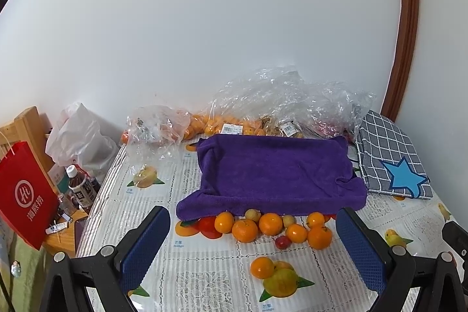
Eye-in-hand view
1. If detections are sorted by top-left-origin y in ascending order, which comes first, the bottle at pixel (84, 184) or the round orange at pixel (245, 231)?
the bottle
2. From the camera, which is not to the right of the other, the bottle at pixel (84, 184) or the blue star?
the bottle
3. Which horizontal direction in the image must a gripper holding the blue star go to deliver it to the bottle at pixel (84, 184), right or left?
left
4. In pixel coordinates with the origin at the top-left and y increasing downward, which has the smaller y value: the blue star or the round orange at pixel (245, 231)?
the blue star
